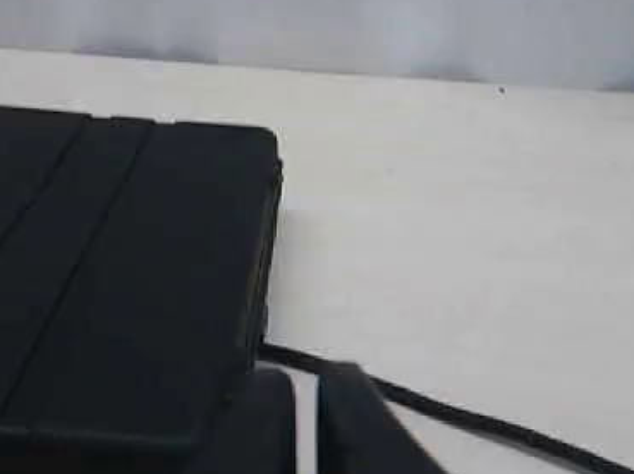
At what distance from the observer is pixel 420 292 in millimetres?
470

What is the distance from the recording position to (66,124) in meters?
0.473

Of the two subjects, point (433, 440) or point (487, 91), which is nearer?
point (433, 440)

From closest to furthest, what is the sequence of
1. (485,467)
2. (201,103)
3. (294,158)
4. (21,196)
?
(485,467), (21,196), (294,158), (201,103)

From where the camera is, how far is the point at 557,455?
37.7 centimetres

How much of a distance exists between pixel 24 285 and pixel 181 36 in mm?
415

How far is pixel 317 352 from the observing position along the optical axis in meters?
0.421

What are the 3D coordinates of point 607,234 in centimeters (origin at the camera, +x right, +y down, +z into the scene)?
(17.8, -0.2, 53.5)

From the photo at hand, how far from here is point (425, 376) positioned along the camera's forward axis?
16.28 inches

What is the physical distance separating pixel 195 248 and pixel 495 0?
1.380ft

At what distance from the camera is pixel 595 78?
721 millimetres

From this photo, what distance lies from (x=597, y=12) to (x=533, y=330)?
34.8cm

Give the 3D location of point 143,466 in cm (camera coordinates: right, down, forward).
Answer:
(-5.7, 7.5, 27.5)

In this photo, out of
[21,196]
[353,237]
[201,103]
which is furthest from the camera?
[201,103]

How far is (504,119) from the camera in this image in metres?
0.667

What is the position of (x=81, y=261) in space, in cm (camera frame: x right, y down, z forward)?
(-10.2, 1.1, 36.3)

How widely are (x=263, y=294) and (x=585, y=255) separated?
0.229 meters

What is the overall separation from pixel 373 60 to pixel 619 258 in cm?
29.2

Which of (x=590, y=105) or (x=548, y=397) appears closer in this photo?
(x=548, y=397)

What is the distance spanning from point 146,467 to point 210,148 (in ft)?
0.705

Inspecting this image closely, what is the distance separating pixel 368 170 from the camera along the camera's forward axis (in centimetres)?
58.3

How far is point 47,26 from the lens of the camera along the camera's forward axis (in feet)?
2.345

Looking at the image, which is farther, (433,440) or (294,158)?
(294,158)
